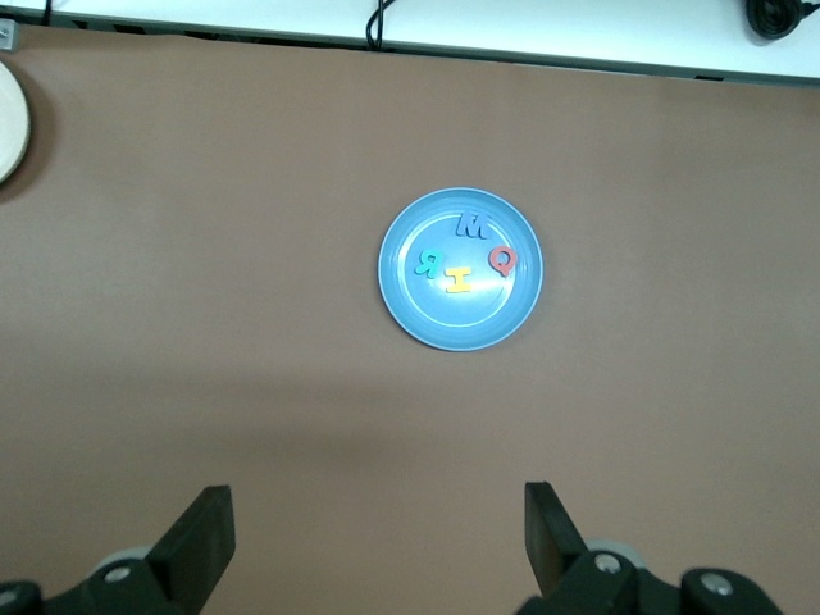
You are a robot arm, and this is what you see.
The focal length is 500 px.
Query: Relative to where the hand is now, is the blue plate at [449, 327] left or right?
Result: From what I can see, right.
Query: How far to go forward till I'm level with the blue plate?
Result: Around 0.441 metres forward.
